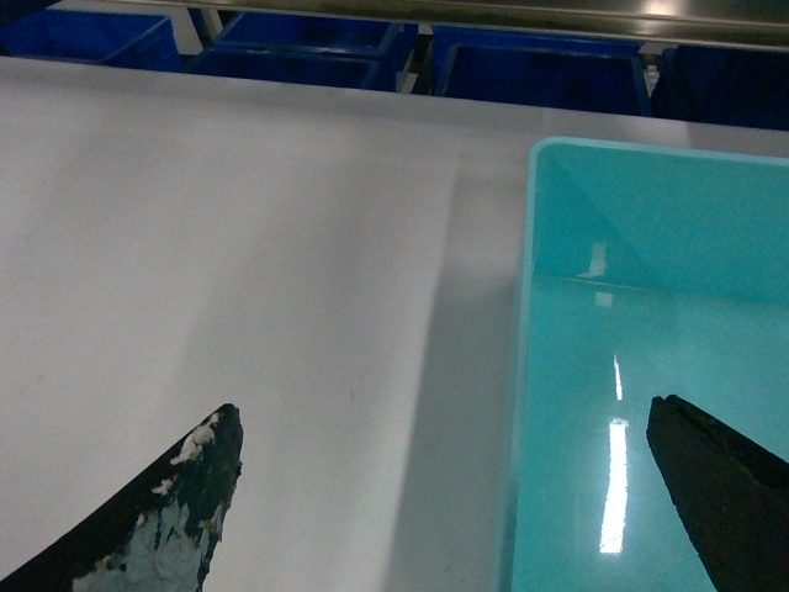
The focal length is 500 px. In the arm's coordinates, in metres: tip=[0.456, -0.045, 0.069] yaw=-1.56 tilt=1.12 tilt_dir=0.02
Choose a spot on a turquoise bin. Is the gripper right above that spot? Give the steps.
Turquoise bin: pixel (642, 370)
Spot straight below the gripper: (435, 541)
Error right in the picture ≈ 0.117 m
Error up in the picture ≈ 0.082 m
Picture right, in the arm's axes = (cos(yaw), sin(yaw)) = (cos(-1.56), sin(-1.56)) = (0.011, -1.000)
Picture up, in the arm's axes = (-sin(yaw), cos(yaw)) = (1.000, 0.011)
Move = error right × picture right + error up × picture up = 0.117 × (0.011, -1.000) + 0.082 × (1.000, 0.011) = (0.083, -0.116) m
New position = tip + move = (0.456, -0.045) + (0.083, -0.116) = (0.539, -0.161) m
Distance to move = √(0.083² + (-0.116)²) = 0.143 m
Lined up (within 0.02 m)? 0.143 ≥ 0.02, so no
